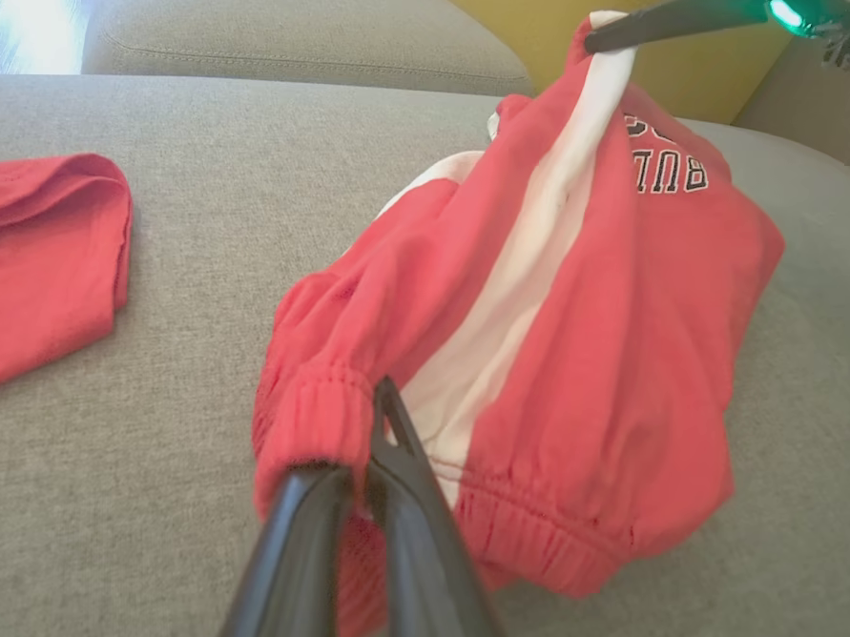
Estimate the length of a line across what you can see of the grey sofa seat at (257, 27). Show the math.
Real size ≈ 52.1 cm
Edge pixels: (90, 19), (499, 41)
Apparent size = √((499 − 90)² + (41 − 19)²) = 410 px
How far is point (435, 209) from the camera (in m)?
0.165
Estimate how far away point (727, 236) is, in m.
0.193
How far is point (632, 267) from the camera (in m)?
0.145
